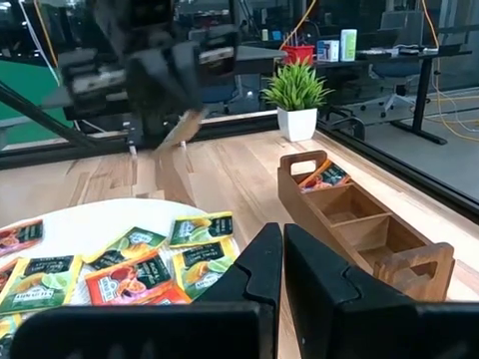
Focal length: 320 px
Operator: Counting the tea packet @ (197,229) and the reddish packet @ (15,238), how many lie further left in the image than the reddish packet @ (15,238): one or none?
Robot: None.
Operator: If a vertical line is drawn on the image halfway between the tea packet @ (197,229) and the reddish packet @ (15,238), is the tea packet @ (197,229) to its left or right?
Robot: Right.
